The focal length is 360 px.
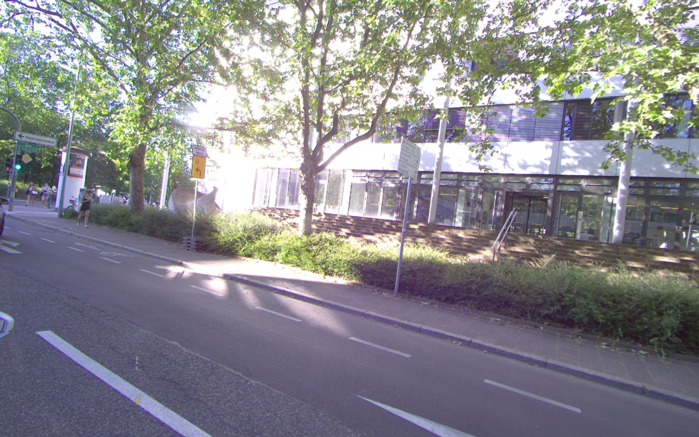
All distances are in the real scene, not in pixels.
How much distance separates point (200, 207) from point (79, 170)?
14.6m

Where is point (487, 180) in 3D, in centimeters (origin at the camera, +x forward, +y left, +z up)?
(2266, -862, 288)

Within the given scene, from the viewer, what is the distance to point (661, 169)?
53.3ft

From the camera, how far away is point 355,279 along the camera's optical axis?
31.3ft

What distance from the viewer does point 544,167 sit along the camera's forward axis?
61.5ft

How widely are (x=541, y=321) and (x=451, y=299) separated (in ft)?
6.21

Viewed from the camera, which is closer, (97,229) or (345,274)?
(345,274)

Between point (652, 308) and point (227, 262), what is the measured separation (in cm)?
1003

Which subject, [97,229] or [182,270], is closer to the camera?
[182,270]

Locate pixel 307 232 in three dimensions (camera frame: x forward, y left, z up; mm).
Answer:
(11179, 1344, -142)

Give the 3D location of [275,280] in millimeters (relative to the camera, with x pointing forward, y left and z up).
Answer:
(8987, 1901, -1247)

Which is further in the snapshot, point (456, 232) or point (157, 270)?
point (456, 232)

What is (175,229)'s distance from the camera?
13541 millimetres

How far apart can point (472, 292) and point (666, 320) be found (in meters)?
3.26

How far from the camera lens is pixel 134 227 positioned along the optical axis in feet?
50.5

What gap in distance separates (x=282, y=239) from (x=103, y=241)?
6444mm

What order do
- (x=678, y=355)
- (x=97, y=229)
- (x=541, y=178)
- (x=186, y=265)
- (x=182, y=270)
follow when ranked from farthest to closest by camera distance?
1. (x=541, y=178)
2. (x=97, y=229)
3. (x=186, y=265)
4. (x=182, y=270)
5. (x=678, y=355)

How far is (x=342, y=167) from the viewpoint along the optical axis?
2537 cm

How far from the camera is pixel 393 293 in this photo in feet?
28.9

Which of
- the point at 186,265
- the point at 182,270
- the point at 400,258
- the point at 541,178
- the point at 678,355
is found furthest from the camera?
the point at 541,178

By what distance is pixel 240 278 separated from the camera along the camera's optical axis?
886cm

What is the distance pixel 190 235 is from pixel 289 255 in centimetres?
457

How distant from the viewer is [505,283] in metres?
8.03
